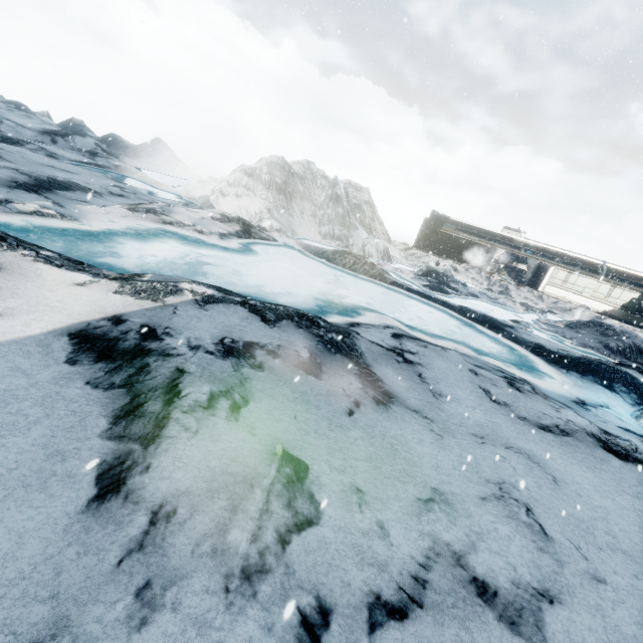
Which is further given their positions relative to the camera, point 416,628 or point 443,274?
point 443,274

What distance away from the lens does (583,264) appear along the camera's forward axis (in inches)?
1280

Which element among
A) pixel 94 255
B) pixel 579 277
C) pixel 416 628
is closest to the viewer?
pixel 416 628

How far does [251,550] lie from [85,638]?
3.48 ft

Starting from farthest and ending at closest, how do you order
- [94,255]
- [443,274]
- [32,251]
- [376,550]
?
[443,274] → [94,255] → [32,251] → [376,550]

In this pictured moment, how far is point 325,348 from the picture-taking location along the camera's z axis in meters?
6.01

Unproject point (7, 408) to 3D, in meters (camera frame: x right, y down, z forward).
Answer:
(-3.10, 0.86, 3.18)

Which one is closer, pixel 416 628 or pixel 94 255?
pixel 416 628

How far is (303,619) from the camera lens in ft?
7.53

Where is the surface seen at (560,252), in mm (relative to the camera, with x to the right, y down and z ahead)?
(25095, -7238, 33812)

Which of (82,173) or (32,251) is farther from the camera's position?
(82,173)

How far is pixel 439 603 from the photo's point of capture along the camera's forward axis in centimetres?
275

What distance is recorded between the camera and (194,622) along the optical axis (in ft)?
6.81

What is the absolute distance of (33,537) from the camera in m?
2.31

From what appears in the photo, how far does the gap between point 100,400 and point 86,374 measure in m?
0.52

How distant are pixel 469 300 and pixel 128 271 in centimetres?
1989

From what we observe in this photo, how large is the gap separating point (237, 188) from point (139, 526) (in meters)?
24.0

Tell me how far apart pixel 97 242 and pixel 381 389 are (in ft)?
32.6

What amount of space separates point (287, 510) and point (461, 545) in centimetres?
187

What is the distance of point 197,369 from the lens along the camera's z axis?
4.28m

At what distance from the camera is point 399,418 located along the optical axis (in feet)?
17.1

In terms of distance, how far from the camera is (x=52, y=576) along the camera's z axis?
2135 mm

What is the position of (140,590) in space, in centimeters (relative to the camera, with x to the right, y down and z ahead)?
(-121, 180, 215)
